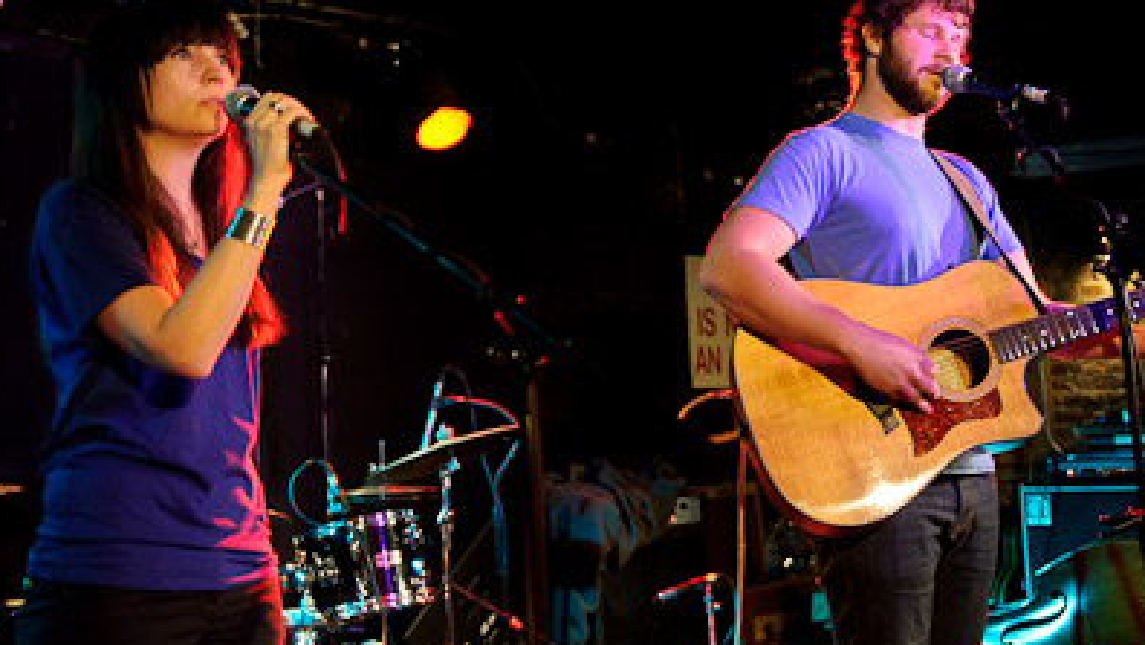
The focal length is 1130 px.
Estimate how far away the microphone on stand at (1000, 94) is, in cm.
308.6
